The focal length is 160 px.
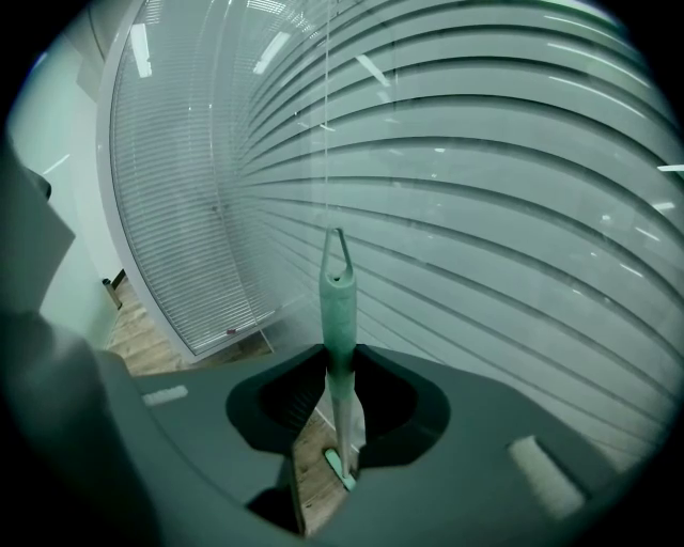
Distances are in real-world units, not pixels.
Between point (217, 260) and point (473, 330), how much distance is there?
32.82 inches

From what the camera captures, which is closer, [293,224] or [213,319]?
[293,224]

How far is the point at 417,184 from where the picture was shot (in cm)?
7.9

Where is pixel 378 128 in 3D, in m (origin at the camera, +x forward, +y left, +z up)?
(0.080, -0.021, 0.085)

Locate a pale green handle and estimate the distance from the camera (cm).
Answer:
[338,319], 8.9 cm

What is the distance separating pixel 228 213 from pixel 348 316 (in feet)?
2.242

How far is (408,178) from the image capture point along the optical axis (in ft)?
0.265

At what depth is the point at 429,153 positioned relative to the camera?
67 mm

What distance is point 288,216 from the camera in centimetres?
19.5

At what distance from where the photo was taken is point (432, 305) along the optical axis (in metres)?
0.096

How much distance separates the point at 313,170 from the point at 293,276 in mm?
158

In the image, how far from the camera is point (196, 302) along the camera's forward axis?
58.0 cm

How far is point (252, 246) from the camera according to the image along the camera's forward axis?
37.7 centimetres

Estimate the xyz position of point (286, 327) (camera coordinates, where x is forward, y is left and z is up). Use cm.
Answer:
(38.3, 14.4, -15.2)

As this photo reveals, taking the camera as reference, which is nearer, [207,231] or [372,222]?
[372,222]

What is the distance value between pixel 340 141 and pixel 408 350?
17.6 cm

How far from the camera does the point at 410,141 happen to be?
71 millimetres

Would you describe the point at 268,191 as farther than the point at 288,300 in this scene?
No
